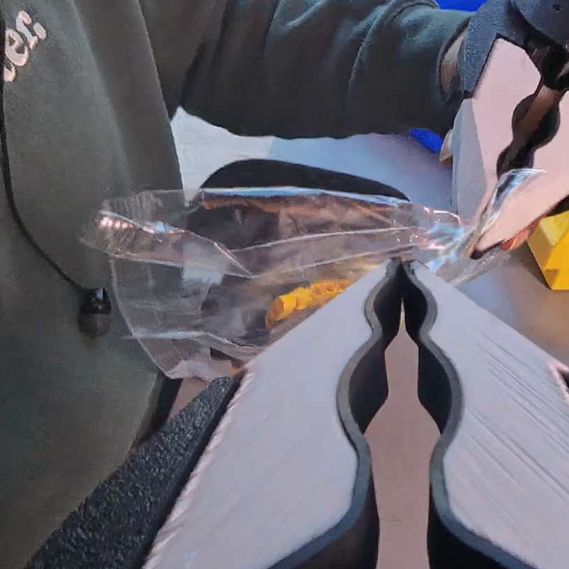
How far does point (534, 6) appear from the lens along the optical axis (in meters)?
0.245

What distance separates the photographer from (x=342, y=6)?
381 millimetres

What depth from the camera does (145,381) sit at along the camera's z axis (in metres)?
0.326

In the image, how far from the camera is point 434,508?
0.227ft

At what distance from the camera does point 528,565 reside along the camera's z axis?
5.9 centimetres

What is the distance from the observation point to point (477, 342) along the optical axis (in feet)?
0.320

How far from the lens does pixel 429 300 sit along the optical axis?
4.47 inches

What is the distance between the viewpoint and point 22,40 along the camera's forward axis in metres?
0.264
